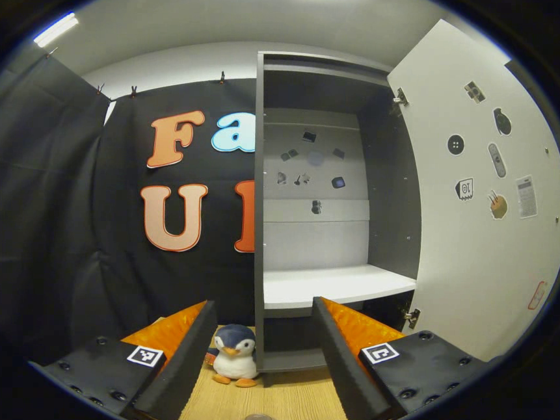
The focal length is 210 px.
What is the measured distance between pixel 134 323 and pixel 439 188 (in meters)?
1.327

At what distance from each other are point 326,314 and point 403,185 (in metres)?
0.464

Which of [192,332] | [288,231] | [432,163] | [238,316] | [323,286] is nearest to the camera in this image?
[192,332]

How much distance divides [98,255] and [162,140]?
70.2 cm

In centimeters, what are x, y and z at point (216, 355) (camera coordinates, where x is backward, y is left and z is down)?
(-40.9, 15.5, 44.4)

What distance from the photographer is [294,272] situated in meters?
0.575

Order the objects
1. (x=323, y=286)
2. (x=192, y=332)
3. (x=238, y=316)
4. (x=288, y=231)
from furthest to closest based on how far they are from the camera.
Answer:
(x=238, y=316) → (x=288, y=231) → (x=323, y=286) → (x=192, y=332)

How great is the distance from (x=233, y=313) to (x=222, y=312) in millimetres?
51

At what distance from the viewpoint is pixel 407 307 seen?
375 millimetres

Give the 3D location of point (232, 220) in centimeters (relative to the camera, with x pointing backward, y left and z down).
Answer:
(-79.0, 18.4, 4.8)

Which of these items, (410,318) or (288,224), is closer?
(410,318)

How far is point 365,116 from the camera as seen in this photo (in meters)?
0.619

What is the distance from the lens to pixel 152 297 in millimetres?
756

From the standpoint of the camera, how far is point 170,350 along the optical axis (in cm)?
7.1

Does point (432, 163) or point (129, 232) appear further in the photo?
point (129, 232)

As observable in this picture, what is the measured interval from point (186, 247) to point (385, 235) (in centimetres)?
72.9

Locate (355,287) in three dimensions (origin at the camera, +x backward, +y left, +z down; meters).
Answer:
(-0.401, -0.166, 0.189)

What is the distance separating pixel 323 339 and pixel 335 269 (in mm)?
529

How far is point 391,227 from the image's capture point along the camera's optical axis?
520 mm

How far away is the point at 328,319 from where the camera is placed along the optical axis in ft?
0.376

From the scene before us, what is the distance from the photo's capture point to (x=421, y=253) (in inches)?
14.44

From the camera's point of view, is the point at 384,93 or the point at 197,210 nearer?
the point at 384,93

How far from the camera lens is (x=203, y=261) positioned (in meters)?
0.769
